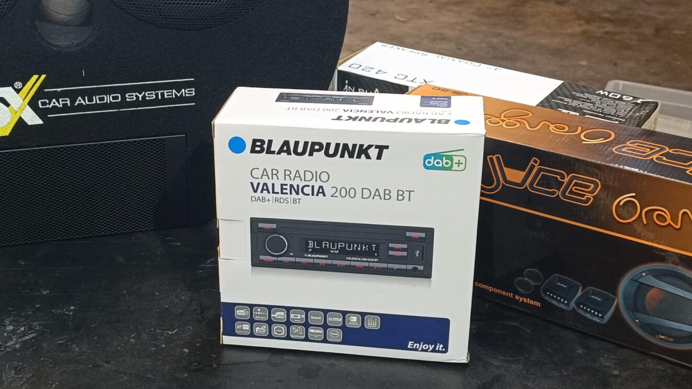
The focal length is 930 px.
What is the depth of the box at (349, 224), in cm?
82.4
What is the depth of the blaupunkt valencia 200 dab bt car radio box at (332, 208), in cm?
82.4
